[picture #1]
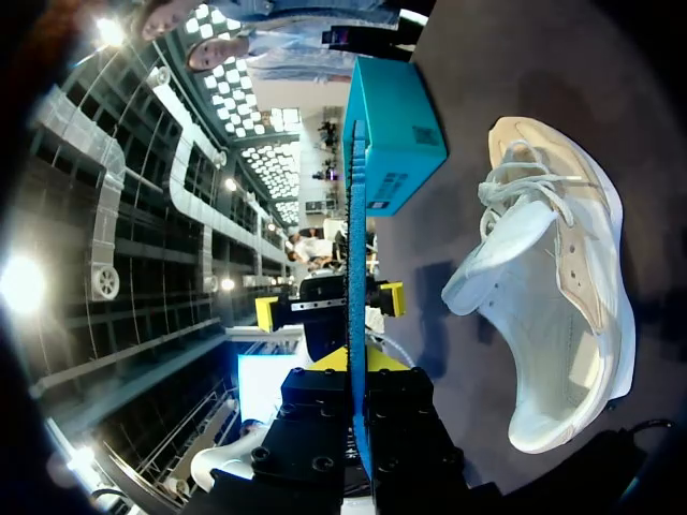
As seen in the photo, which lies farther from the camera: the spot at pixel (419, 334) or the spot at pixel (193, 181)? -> the spot at pixel (193, 181)
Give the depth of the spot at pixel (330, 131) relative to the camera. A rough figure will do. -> about 652 centimeters
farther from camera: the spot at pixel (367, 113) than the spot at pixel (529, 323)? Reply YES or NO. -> YES
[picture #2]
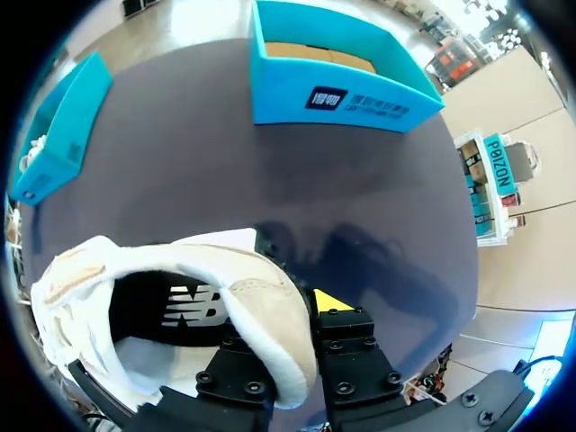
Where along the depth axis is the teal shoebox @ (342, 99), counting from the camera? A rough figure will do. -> about 25 centimeters
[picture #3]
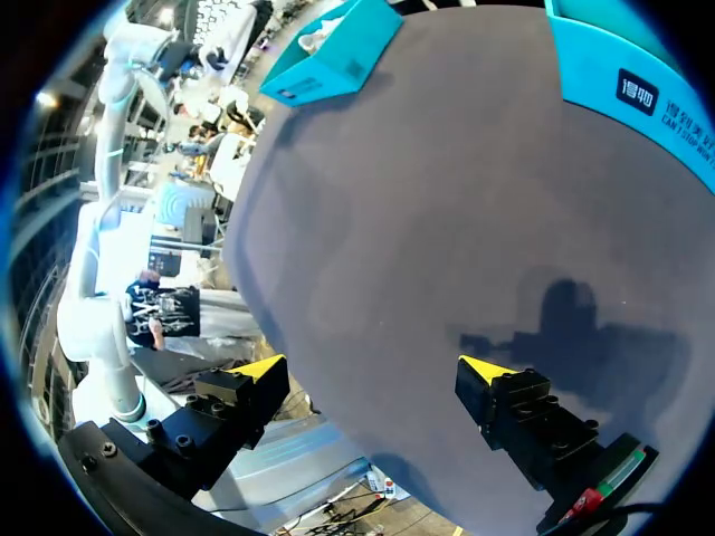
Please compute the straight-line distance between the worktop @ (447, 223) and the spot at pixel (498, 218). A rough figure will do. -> about 7 centimeters
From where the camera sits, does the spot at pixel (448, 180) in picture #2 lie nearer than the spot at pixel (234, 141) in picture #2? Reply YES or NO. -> NO
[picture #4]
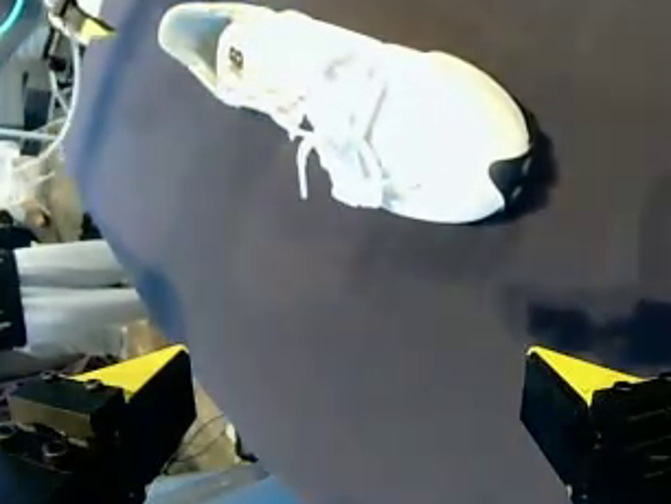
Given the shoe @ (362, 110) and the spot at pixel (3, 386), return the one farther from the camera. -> the spot at pixel (3, 386)
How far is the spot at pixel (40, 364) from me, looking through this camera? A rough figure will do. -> about 247 centimeters
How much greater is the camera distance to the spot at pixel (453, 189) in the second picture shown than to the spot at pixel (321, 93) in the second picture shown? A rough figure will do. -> about 19 centimeters
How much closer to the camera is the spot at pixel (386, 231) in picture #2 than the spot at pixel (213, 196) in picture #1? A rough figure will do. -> 561 centimeters
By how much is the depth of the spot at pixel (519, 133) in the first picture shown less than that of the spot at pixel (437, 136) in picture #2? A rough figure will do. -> 30 centimeters
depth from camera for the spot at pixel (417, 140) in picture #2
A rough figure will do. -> about 40 centimeters
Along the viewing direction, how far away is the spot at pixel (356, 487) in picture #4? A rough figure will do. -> about 36 centimeters
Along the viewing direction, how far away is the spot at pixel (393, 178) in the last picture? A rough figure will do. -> about 26 centimeters
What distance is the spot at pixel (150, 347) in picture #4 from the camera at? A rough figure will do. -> about 226 centimeters
